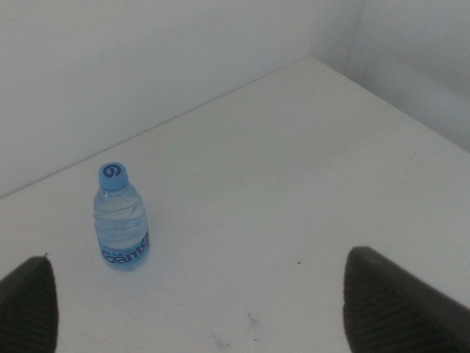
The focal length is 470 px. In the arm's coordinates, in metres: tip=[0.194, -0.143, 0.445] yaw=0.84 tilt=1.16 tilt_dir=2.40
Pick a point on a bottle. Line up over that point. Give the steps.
Bottle: pixel (120, 218)
Spot straight below the gripper: below the image
Error right in the image ≈ -0.075 m
Error up in the image ≈ 0.272 m
Image right, in the arm's axes = (cos(yaw), sin(yaw)) = (cos(0.84), sin(0.84)) = (0.667, 0.745)
Image up, in the arm's axes = (-sin(yaw), cos(yaw)) = (-0.745, 0.667)
Move = error right * image right + error up * image up = -0.075 * (0.667, 0.745) + 0.272 * (-0.745, 0.667) = (-0.253, 0.126) m
Goal = tip + move = (0.194, -0.143) + (-0.253, 0.126) = (-0.059, -0.017) m
Length of the move = sqrt((-0.253)^2 + 0.126^2) = 0.283 m
Lined up already (within 0.02 m)? 0.283 >= 0.02, so no
